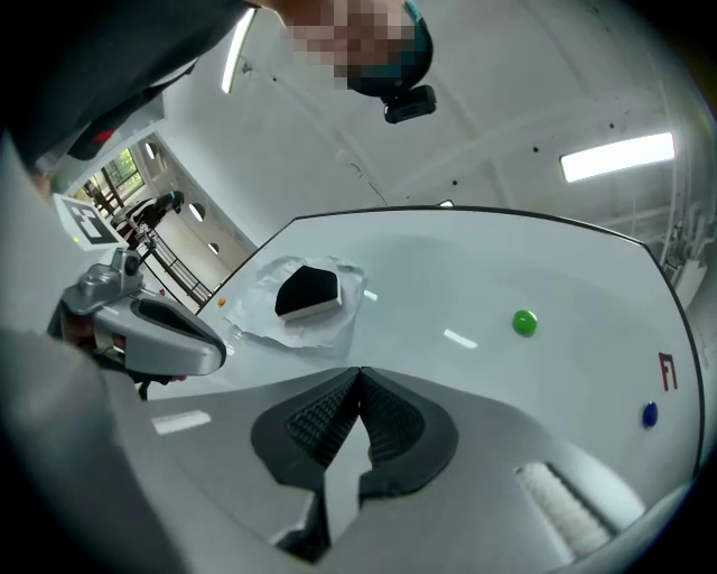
<question>Quick one: depth of the point at (221, 165), in millimetres? A rough figure will do. Digits only.</question>
<answer>1840</answer>
<question>Tell me the distance between the point at (221, 165) and the point at (245, 368). Use millimetres. A rough figure will do. Digits only.</question>
<answer>3202</answer>
<question>Would you say the point at (502, 260) lies more than 100 mm from where the camera is? True or false?</question>
<answer>True.</answer>
<question>Say whether the point at (422, 247) is located less than 700 mm from the camera that shot this. True or false?</question>
<answer>True.</answer>
<question>Tell me the distance between the camera and the point at (336, 179). Use millimetres. A rough figure will do. Digits only.</question>
<answer>2110</answer>
<question>400 mm — is the point at (245, 368) closer than that to the camera? True or false?</question>
<answer>True.</answer>
<question>Tell me how far it is between the point at (336, 179) and the point at (499, 275). Use millimetres. A rough figure will do. Digits only.</question>
<answer>2434</answer>
